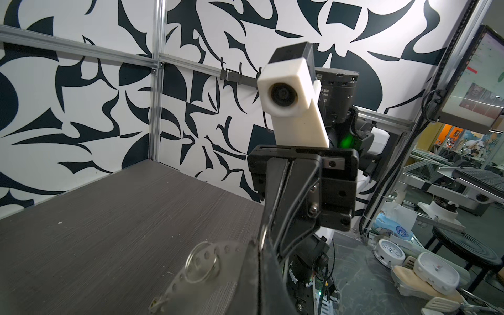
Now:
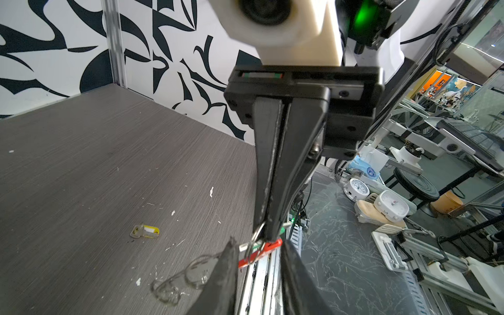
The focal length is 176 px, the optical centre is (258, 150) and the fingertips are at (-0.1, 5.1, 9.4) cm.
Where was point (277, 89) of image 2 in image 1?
[285, 153]
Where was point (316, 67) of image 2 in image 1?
[312, 147]
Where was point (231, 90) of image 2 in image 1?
[252, 153]
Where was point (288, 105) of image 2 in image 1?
[292, 162]
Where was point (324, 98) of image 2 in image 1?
[317, 159]
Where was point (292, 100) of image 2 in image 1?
[295, 159]
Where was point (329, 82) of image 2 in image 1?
[321, 155]
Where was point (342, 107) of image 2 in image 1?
[333, 175]
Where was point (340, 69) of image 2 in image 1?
[328, 148]
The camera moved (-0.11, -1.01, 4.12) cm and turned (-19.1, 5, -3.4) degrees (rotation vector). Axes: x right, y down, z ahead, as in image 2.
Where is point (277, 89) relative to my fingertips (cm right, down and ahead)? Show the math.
Match in image 1: (285, 153)
Lens distortion: small
With the camera's turn undone = (285, 153) rotated by (19.1, -5, 3.4) degrees = (272, 94)
Parallax in x = 272 - 277 = -5 px, too small to triangulate
Depth by eye ~ 11.1 cm
Right of the camera ~ 1.2 cm
Down from the camera ~ -3.6 cm
From the fingertips = (right, down, depth) - fingertips = (1.2, -3.6, 11.1) - (-0.1, 5.1, 9.4) = (1.3, -8.7, 1.7) cm
Between the fingers? no
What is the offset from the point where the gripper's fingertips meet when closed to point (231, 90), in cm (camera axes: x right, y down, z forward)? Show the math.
Match in image 1: (252, 153)
Lens distortion: small
With the camera's turn undone = (252, 153) rotated by (19.1, -5, 3.4) degrees = (237, 91)
Parallax in x = 237 - 231 = 6 px, too small to triangulate
Depth by eye ~ 12.2 cm
Right of the camera ~ -1.9 cm
Down from the camera ~ -3.9 cm
From the fingertips = (right, down, depth) - fingertips = (-1.9, -3.9, 12.2) - (-0.1, 5.1, 9.4) = (-1.8, -9.0, 2.8) cm
Between the fingers? no
